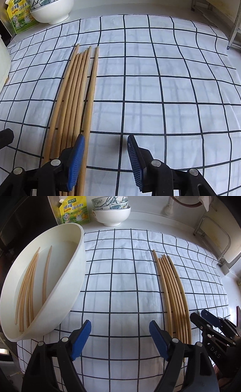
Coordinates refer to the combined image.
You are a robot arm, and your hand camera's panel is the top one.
* **lens-to-surface at 44,42 distance:** 23.7 centimetres.
* **estimated depth of the surface at 149,16:** 21.0 centimetres.
* **camera range to the pale tabletop at 105,6:** 33.2 centimetres.
* **the dark grid at 168,92 camera depth:** 15.5 centimetres.
